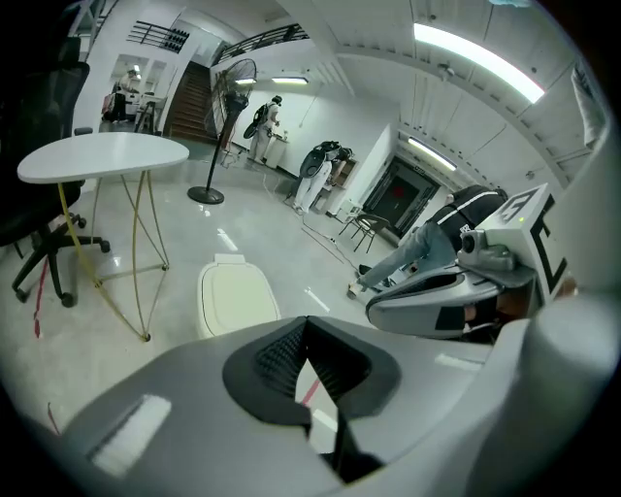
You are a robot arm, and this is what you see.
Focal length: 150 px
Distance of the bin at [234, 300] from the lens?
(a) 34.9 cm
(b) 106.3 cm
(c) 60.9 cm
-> a
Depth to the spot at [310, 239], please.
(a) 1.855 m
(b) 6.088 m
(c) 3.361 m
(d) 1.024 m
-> a
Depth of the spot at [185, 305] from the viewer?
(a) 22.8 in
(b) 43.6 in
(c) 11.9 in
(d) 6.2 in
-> a
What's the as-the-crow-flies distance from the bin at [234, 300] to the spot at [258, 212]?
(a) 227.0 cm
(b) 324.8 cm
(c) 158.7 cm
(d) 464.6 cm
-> c
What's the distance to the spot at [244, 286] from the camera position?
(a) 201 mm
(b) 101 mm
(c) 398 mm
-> c
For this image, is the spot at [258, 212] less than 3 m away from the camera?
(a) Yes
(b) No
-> a
